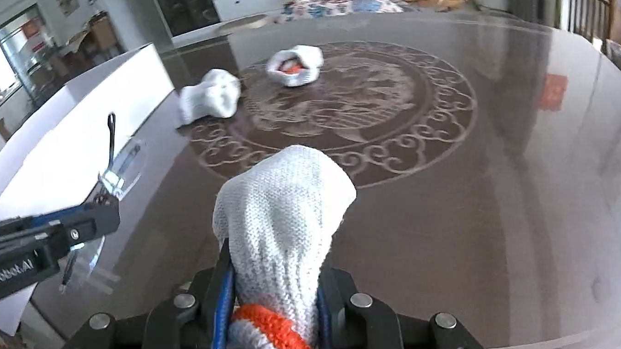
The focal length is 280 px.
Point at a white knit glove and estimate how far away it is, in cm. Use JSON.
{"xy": [215, 96], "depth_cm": 30.9}
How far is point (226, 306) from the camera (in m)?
0.081
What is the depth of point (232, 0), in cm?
275.6
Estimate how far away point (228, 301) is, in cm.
8.5
